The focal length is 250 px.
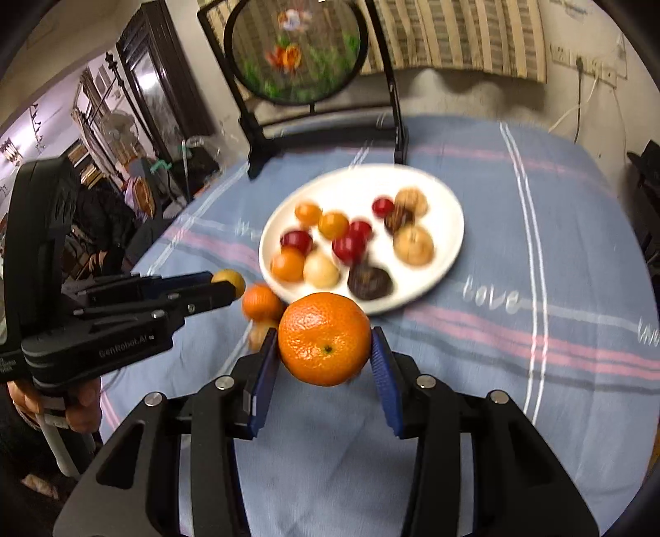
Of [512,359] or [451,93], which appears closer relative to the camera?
[512,359]

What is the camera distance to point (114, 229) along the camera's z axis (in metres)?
1.333

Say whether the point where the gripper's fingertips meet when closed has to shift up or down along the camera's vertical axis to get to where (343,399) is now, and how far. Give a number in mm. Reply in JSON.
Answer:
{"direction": "down", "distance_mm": 80}

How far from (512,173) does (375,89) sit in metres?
0.854

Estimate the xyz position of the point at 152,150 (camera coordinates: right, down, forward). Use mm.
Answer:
(-1430, -980, 1543)

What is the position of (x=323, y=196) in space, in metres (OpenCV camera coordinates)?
(-0.005, -0.114, 0.383)

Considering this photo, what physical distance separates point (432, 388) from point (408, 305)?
181 mm

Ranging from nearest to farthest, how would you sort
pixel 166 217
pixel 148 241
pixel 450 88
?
pixel 450 88
pixel 148 241
pixel 166 217

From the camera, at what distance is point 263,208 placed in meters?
0.435

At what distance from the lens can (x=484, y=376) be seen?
0.175 metres

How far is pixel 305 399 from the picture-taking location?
0.707ft

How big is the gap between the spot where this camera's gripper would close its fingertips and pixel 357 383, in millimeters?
110

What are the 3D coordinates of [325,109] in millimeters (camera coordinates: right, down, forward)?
(-2, -320, 436)

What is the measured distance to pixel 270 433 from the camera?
19.8 cm

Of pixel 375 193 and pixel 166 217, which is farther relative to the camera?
pixel 166 217

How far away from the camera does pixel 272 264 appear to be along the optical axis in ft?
0.914

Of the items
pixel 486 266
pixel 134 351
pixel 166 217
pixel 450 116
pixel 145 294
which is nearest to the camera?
pixel 134 351

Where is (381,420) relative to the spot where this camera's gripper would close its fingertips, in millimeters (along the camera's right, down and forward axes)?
(45, 91, 55)

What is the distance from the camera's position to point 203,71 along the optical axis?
3.474 feet

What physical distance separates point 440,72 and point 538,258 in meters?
0.926

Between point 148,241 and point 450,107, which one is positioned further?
point 148,241

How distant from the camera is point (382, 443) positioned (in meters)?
0.170

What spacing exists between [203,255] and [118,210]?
67.27 inches

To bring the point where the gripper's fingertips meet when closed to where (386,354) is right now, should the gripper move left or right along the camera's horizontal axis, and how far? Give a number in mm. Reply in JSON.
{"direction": "right", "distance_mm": 22}

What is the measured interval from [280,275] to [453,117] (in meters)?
0.552

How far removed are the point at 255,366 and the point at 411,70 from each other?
3.698ft

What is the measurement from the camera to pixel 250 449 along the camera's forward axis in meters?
0.190
